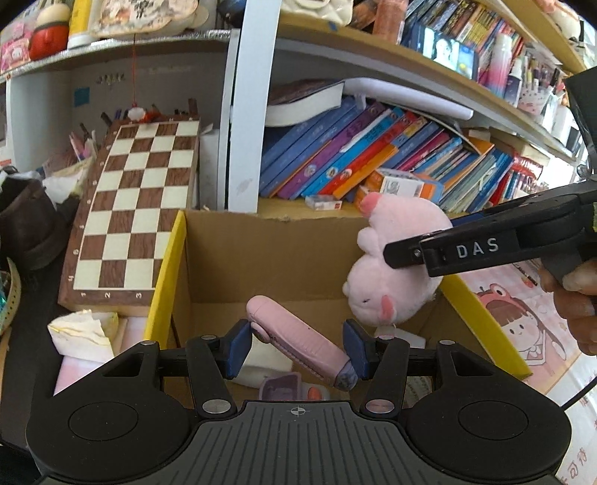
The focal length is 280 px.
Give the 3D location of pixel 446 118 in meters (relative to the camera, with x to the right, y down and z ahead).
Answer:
(0.298, -0.281, 0.456)

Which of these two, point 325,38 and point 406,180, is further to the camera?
point 406,180

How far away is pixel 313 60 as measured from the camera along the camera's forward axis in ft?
1.61

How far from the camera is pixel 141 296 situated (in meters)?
0.24

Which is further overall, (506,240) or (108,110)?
(108,110)

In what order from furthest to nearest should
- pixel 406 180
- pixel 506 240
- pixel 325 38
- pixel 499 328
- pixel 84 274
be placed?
1. pixel 406 180
2. pixel 325 38
3. pixel 84 274
4. pixel 499 328
5. pixel 506 240

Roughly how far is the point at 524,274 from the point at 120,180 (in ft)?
2.57

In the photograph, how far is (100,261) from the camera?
0.778 ft

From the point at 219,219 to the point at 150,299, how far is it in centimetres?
10.2

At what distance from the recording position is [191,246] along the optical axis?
25.6 cm

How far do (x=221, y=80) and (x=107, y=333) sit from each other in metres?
0.52

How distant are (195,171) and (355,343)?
12.76 inches

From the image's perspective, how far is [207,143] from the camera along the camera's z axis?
0.37m

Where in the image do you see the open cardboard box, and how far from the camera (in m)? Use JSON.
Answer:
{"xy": [261, 257], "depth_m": 0.282}

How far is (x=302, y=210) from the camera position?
444 mm

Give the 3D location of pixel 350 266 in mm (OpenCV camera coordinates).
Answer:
(57, 10, 313)

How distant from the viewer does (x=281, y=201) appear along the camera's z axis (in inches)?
18.12

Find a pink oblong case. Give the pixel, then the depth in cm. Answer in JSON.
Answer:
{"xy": [299, 341], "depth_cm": 13.1}

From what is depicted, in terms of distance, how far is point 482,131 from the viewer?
556mm
